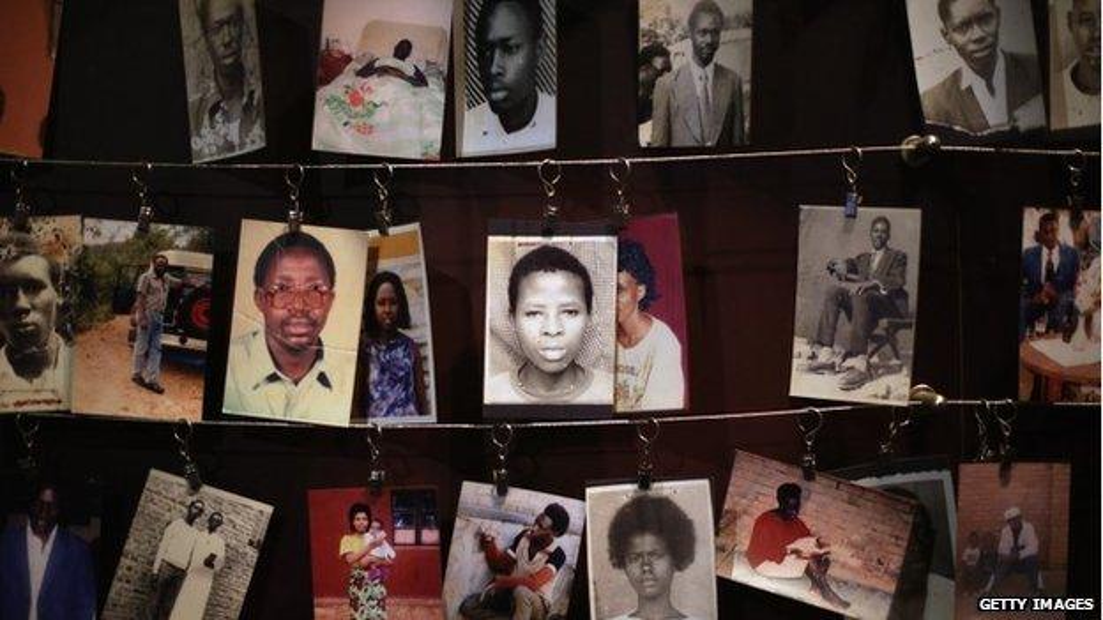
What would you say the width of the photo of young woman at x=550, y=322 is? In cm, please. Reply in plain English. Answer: The width of the photo of young woman at x=550, y=322 is 9.4 cm.
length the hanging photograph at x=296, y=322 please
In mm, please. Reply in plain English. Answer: The longest side of the hanging photograph at x=296, y=322 is approximately 145 mm.
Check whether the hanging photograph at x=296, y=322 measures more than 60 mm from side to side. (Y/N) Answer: Y.
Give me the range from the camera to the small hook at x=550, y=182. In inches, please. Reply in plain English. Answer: The camera sees the small hook at x=550, y=182 at a depth of 48.7 in.
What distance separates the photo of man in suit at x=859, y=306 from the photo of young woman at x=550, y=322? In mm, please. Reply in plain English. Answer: From the photo of man in suit at x=859, y=306 to the photo of young woman at x=550, y=322 it is 232 mm.
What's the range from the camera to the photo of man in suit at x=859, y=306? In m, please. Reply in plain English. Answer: From where the picture was taken, the photo of man in suit at x=859, y=306 is about 1.221 m away.
